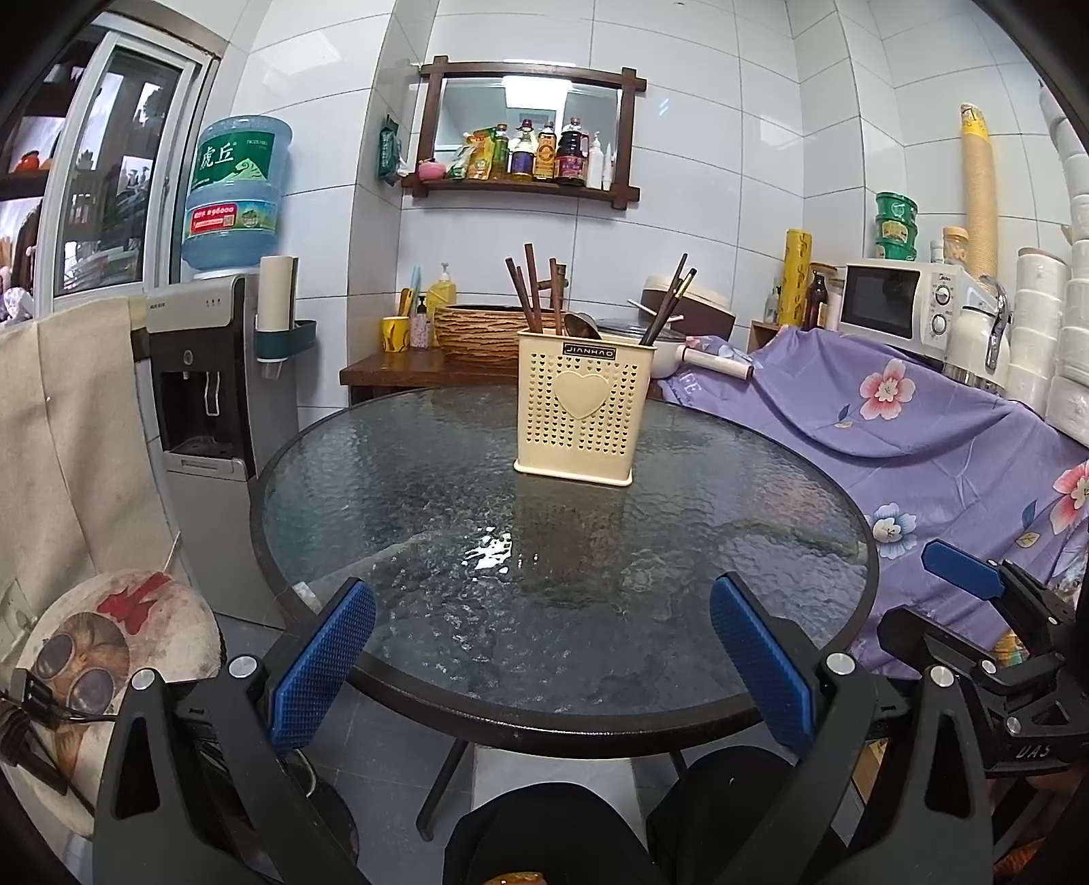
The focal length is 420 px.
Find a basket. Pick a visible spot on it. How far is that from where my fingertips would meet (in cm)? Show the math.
Where the fingertips would meet: pixel (543, 567), depth: about 13.1 cm
Basket: pixel (580, 389), depth: about 42.3 cm
Forward = object depth - fingertip depth = 42.3 - 13.1 = 29.2 cm
Right of the fingertips: about 3.7 cm
Down from the fingertips: about -10.5 cm
Total distance = sqrt(forward^2 + right^2 + down^2) = sqrt(29.2^2 + 3.7^2 + (-10.5)^2) = 31.3 cm
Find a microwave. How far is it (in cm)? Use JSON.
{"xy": [883, 299], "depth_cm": 79.4}
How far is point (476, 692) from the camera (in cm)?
20.3
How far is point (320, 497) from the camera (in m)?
0.38
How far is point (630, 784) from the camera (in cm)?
70.0
